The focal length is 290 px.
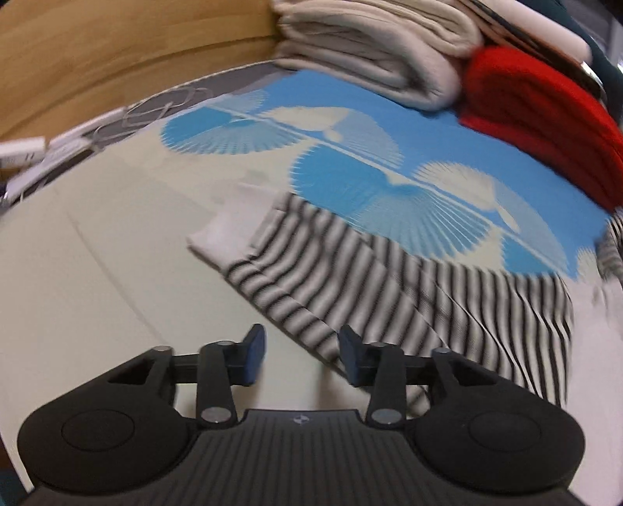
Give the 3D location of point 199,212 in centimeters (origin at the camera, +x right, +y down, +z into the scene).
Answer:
(-11.8, -5.5, 30.7)

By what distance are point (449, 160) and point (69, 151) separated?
28.72 inches

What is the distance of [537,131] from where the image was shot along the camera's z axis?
47.7cm

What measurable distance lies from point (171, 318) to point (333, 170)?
0.274 m

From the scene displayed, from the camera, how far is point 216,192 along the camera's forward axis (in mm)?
331

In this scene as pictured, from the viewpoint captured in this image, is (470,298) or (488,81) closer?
(470,298)

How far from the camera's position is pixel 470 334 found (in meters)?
0.210

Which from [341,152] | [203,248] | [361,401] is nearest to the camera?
[361,401]

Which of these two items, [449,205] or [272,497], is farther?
[449,205]

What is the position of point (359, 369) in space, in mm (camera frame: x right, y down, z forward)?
(20, 38, 97)

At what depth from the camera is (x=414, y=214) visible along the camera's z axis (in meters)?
0.329

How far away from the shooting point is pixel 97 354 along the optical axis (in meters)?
0.192

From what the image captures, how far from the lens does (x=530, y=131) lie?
0.488 meters

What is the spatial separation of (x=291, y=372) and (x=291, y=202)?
160 mm

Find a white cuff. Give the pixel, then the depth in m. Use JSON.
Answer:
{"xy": [230, 233], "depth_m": 0.277}

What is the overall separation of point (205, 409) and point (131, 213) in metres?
0.320

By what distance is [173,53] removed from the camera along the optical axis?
534mm

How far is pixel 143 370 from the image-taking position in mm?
80
